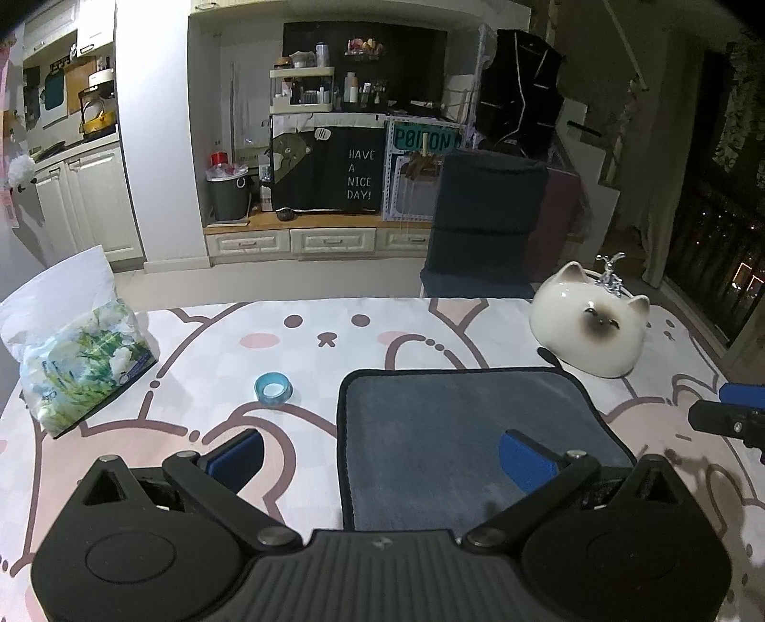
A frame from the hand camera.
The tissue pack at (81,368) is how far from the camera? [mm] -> About 297 mm.
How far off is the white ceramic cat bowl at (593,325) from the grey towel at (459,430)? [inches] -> The distance is about 8.9 in.
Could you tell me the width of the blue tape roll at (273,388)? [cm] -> 4.1 cm
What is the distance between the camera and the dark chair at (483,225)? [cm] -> The depth is 109.7 cm.
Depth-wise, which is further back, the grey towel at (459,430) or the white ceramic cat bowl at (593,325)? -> Probably the white ceramic cat bowl.
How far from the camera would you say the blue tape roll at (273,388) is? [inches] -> Around 14.6 in.
